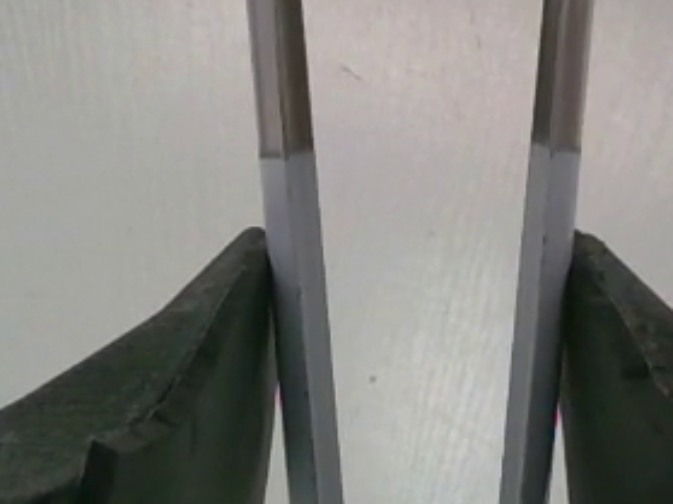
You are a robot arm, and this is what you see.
Question: Does the surface at <223, 447> fall at a range of less than 200 mm from the camera? Answer yes or no.
Answer: Yes

Question: How far is it from the surface at <387, 198> over to the surface at <223, 447>? Reply in plain English.
Answer: Looks like 189 mm.

Question: What distance is there between the surface at <109, 3> and the surface at <177, 266>? Reply in plain English.
Answer: Roughly 88 mm in a straight line.

Question: How much distance separates the camera from the surface at <109, 3>? Reply in plain English.
Answer: About 272 mm.

